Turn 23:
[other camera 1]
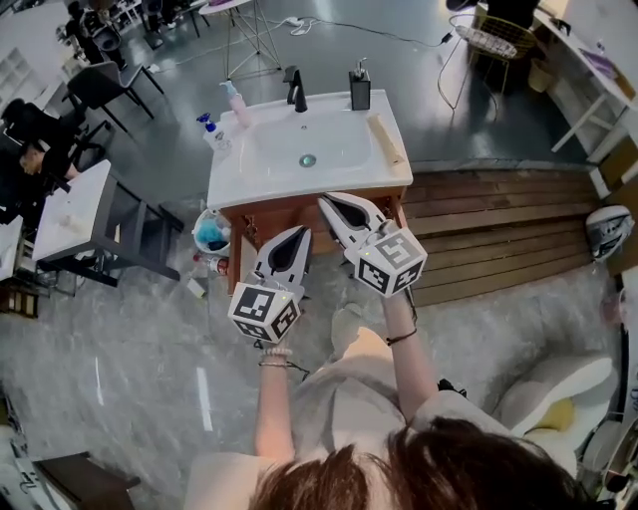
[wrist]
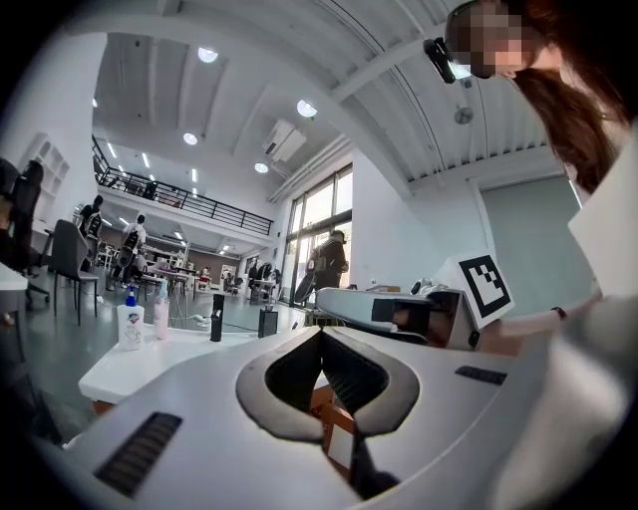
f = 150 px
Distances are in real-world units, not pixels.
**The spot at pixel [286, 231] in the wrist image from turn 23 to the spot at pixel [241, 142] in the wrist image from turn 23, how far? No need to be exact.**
13 ft

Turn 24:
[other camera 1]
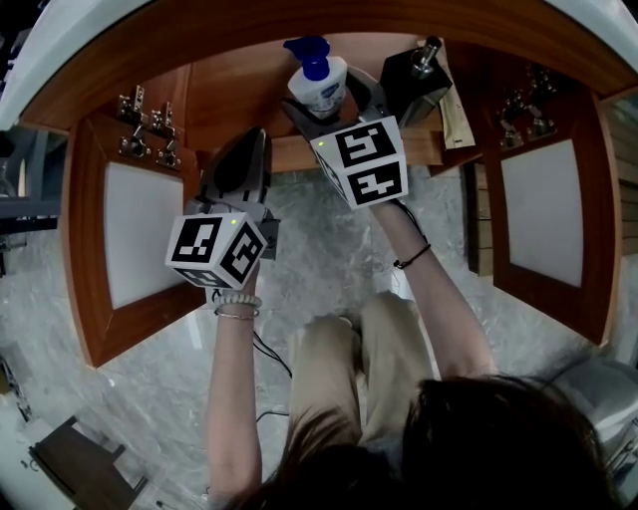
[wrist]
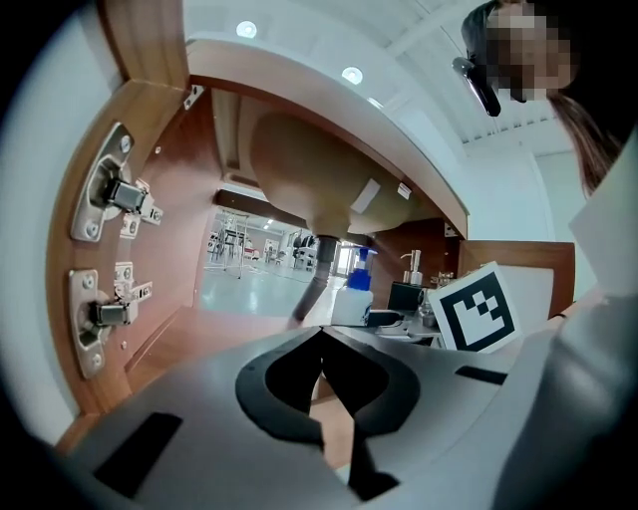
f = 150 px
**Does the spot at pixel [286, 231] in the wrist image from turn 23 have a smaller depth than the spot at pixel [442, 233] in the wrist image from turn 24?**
no

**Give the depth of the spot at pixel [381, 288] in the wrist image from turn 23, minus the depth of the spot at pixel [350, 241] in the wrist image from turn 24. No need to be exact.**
5 ft

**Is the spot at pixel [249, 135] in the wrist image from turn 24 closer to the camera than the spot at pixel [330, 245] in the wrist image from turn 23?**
yes

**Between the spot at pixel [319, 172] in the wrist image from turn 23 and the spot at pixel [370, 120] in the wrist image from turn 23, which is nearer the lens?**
the spot at pixel [370, 120] in the wrist image from turn 23

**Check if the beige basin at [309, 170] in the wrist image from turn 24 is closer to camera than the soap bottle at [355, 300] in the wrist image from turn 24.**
no

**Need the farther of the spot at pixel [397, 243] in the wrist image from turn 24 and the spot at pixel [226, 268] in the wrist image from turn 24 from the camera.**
the spot at pixel [226, 268] in the wrist image from turn 24

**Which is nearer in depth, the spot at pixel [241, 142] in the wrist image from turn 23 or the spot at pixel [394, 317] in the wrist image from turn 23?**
the spot at pixel [394, 317] in the wrist image from turn 23

